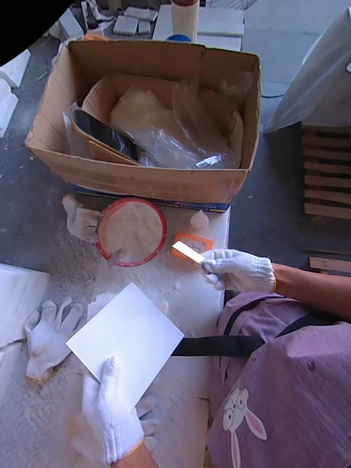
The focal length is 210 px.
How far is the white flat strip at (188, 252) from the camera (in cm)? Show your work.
Edges: (174, 243), (203, 261)
Real size ≈ 6.3 cm
Size in pixels = √((203 - 174)² + (261 - 243)²) = 34 px
Distance = focal length × real size / size in pixels = 210 × 6.3 / 34 = 38.9 cm
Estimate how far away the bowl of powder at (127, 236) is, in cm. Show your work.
Edges: (95, 231), (166, 231)
Real size ≈ 17.8 cm
Size in pixels = 166 - 95 = 71 px
Distance = focal length × real size / size in pixels = 210 × 17.8 / 71 = 52.6 cm
